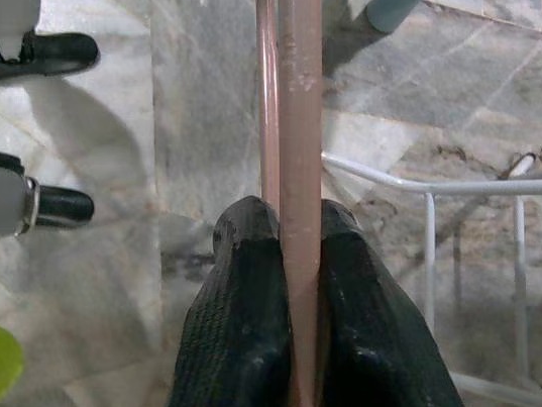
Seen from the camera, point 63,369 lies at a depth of 704 mm.
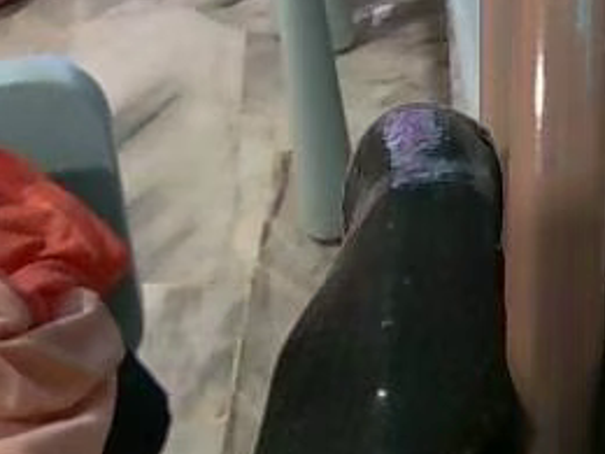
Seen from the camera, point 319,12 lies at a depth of 1045 mm.
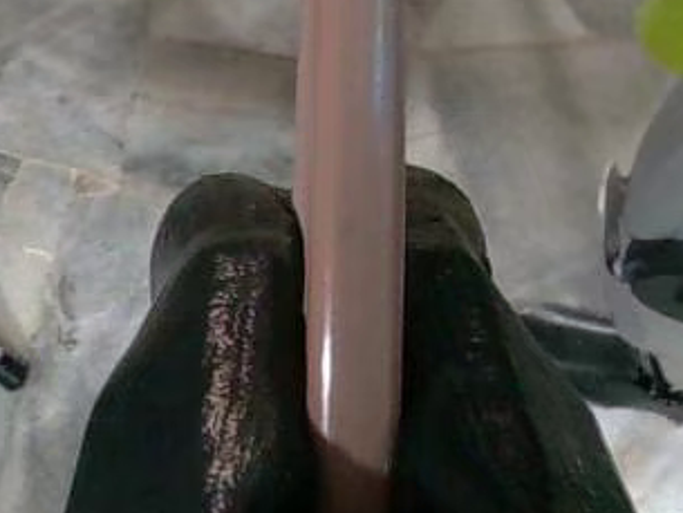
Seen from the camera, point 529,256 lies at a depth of 832 mm.
